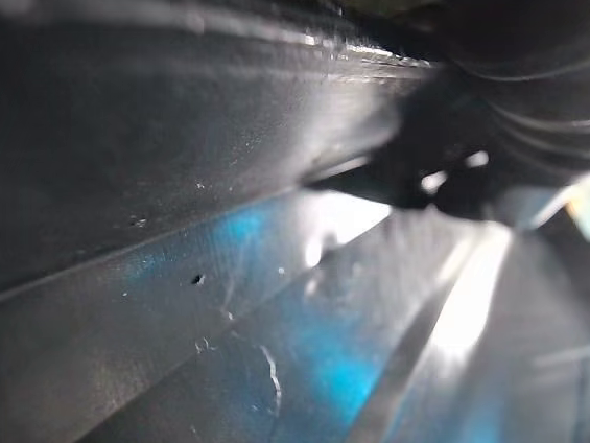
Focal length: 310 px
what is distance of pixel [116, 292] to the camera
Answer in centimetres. 6.3 centimetres
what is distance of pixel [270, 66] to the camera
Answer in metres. 0.039 metres
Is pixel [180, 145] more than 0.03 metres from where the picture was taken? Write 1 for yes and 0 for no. 1
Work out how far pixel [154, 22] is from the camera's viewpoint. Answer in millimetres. 27 millimetres
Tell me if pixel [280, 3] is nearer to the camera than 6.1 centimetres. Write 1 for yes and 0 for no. 1
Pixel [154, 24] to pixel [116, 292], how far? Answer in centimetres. 5.2 centimetres
